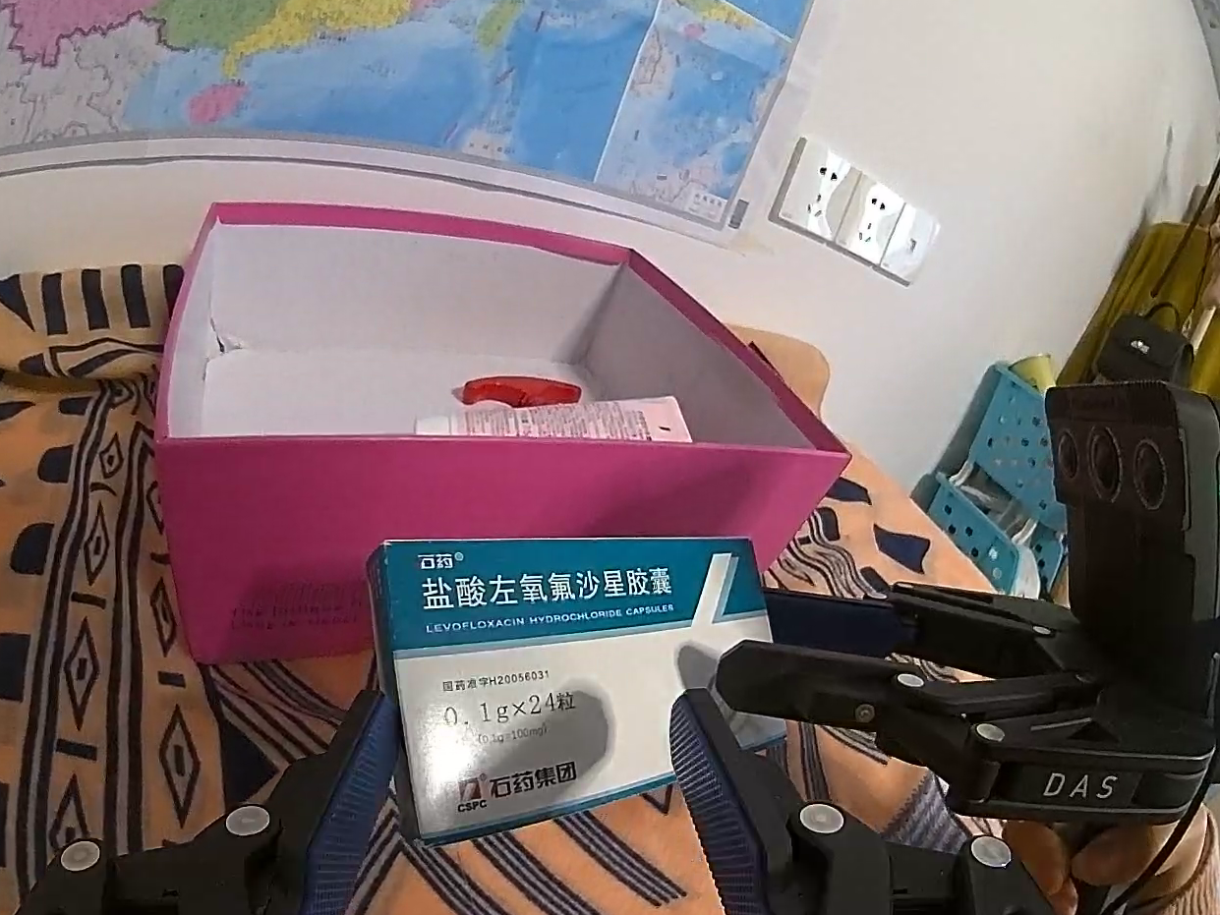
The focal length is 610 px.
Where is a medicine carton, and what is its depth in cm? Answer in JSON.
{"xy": [569, 672], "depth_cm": 13.6}
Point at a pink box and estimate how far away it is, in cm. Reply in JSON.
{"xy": [495, 495], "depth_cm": 19.5}
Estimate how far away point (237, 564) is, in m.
0.18
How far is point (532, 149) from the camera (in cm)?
35.9
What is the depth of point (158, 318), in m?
0.31
